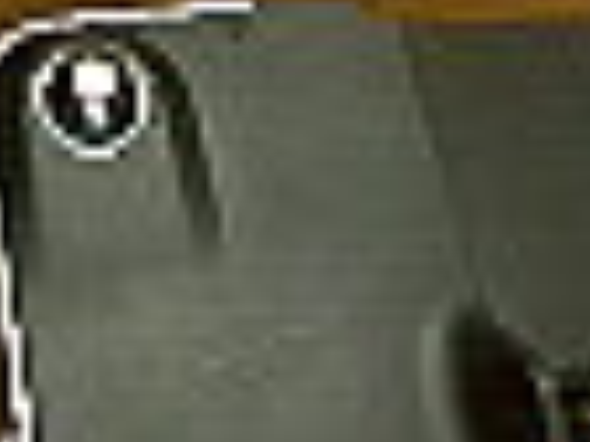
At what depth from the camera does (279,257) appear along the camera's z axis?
0.468 metres

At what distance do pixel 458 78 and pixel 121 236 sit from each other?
241mm

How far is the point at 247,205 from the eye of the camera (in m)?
0.478

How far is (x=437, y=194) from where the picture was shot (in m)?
0.496

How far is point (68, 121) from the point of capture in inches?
18.44

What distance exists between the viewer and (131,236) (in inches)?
18.14

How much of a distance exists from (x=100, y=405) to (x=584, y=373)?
0.251 metres

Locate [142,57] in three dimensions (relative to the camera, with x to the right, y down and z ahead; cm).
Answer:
(-7.4, -8.0, 49.8)

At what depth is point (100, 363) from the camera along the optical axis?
1.421 ft

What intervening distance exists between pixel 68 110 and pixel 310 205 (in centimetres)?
12.2

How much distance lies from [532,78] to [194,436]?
320mm

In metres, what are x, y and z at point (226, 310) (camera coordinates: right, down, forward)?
(-0.031, 0.043, 0.452)

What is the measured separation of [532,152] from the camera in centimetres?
56.7

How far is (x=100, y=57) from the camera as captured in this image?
0.476 metres

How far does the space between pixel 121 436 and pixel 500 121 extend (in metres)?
0.297

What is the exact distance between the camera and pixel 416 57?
23.32 inches

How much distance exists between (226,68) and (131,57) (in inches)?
1.96

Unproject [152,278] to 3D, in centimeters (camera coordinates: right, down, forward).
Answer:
(-6.5, 2.8, 45.4)
